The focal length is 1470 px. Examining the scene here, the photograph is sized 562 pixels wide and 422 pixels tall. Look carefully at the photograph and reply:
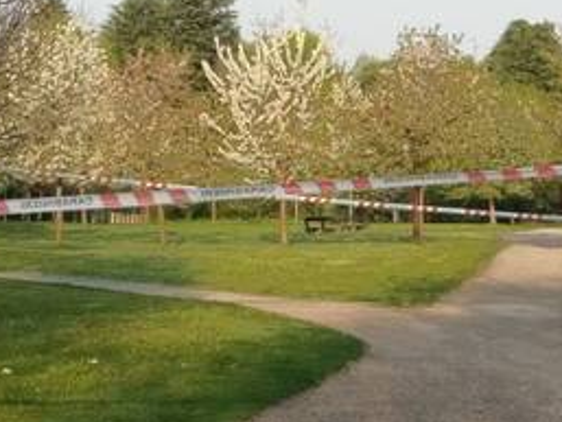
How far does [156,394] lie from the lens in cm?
1349

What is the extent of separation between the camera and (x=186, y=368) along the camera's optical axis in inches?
604

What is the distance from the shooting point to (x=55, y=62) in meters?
46.7

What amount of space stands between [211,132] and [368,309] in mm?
41383

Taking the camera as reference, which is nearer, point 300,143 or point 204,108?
point 300,143

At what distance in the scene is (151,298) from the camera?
82.5 feet

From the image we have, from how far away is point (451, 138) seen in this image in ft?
149

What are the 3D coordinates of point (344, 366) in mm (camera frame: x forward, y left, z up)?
(15872, -687, -1682)

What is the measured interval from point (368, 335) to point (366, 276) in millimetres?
10587

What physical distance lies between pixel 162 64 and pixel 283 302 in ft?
148

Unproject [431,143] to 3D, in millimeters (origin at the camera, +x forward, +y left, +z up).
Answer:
(45508, -4646, 2082)

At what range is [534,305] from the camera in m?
23.9

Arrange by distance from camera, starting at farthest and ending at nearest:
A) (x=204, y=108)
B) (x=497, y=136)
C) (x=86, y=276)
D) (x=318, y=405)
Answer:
(x=204, y=108), (x=497, y=136), (x=86, y=276), (x=318, y=405)

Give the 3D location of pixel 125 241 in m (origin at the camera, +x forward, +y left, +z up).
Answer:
(48.85, 5.17, -1.02)

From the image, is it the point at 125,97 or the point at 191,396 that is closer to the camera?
the point at 191,396

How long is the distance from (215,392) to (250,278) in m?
16.0

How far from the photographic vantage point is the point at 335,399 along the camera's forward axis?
13.5m

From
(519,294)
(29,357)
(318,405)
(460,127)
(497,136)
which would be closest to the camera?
(318,405)

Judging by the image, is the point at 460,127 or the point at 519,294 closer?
the point at 519,294

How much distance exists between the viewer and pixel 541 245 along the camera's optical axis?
142 feet

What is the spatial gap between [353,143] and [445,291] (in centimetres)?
2161

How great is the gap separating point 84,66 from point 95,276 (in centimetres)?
2801

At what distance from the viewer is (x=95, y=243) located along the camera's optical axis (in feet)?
155
